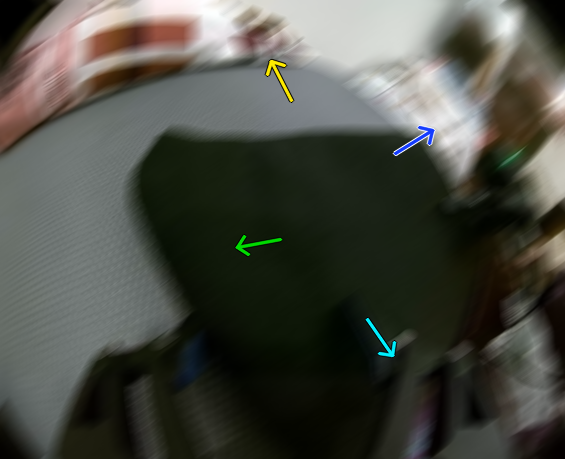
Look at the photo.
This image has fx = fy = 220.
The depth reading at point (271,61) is 37.0 cm.
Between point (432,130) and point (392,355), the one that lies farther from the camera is point (432,130).
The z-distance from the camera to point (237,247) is 12.5 cm.
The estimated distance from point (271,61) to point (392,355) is 54.1 cm.
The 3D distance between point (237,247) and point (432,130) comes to 81.5 cm.
